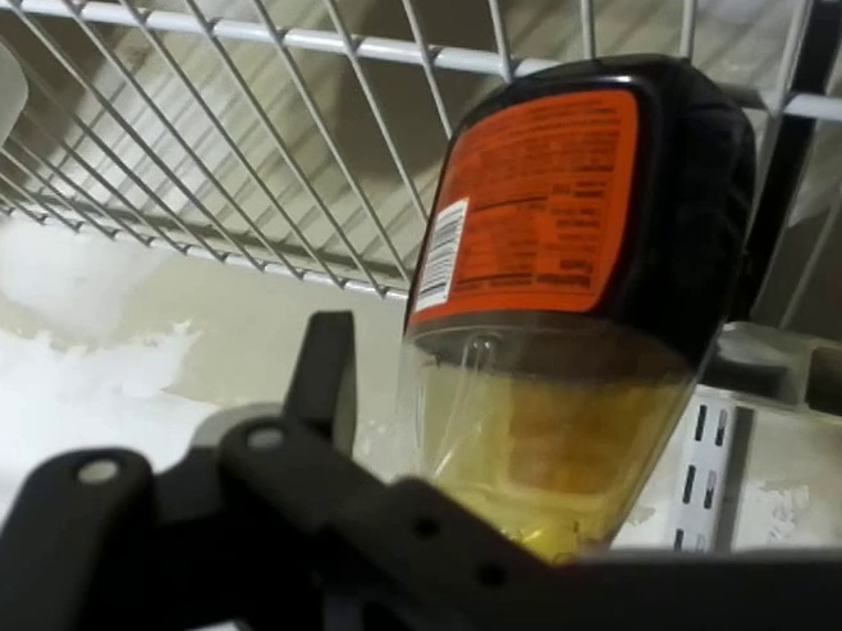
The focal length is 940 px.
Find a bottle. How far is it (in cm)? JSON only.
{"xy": [580, 256], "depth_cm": 23.1}
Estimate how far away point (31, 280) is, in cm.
59.0
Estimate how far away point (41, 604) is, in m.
0.087
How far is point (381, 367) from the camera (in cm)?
52.3
